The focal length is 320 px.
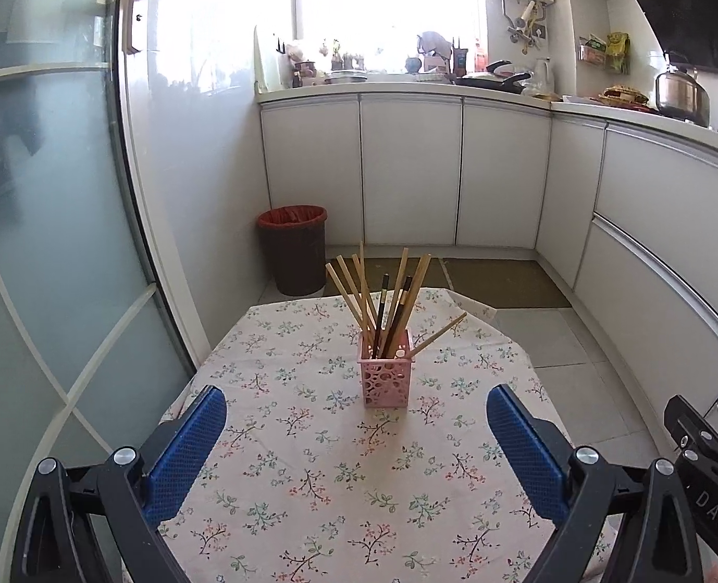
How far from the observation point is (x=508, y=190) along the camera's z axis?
48.46 inches

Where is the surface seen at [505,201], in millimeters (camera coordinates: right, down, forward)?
(635, -395, 1256)

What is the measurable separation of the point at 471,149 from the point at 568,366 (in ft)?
2.924

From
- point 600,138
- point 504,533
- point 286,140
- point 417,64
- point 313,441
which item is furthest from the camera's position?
point 417,64

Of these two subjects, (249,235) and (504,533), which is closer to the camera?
(504,533)

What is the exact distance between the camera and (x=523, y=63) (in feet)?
4.302

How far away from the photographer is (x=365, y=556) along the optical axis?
0.274 m

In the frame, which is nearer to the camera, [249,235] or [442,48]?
[249,235]

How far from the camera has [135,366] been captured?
0.394 m

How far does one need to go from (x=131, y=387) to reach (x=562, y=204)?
56.47 inches

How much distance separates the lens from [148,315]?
43.9cm

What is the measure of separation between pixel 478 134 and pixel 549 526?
1.278 m

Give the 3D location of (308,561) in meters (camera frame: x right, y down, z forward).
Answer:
(-0.058, 0.307, 0.267)

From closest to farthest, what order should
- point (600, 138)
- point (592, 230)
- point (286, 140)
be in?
point (600, 138)
point (592, 230)
point (286, 140)

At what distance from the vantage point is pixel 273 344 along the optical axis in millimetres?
608

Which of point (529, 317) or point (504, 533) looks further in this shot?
point (529, 317)

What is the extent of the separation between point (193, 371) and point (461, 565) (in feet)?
1.835

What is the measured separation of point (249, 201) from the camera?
111.4 cm

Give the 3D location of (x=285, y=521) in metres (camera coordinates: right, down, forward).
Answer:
(-0.091, 0.282, 0.312)

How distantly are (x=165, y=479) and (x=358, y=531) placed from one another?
1.108ft

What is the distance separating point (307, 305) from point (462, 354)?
0.345 meters

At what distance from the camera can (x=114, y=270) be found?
1.185 ft

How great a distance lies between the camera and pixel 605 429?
2.024 feet
